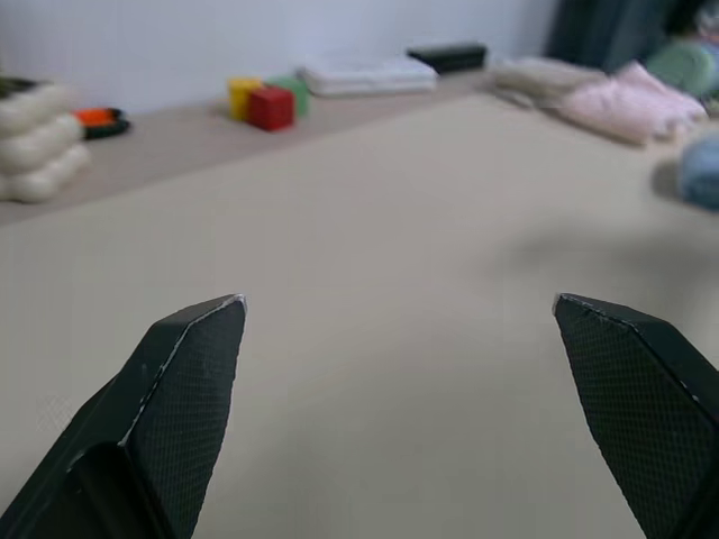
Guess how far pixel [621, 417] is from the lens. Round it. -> 8 centimeters.
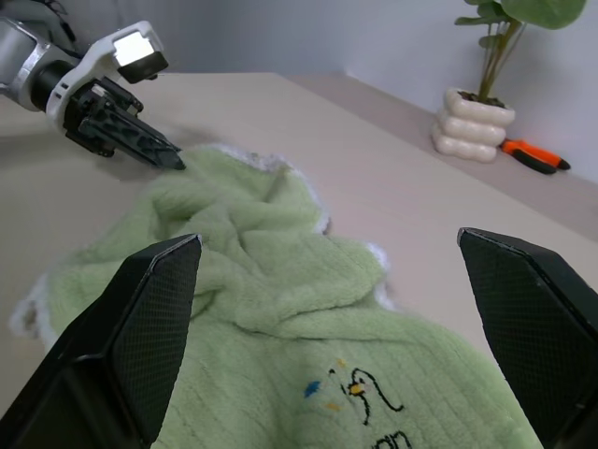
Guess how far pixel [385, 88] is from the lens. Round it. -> 78 centimeters.
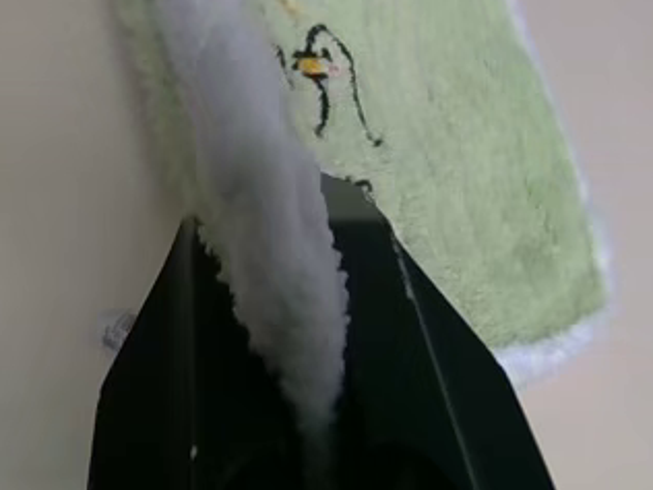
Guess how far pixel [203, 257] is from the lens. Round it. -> 7 centimeters.
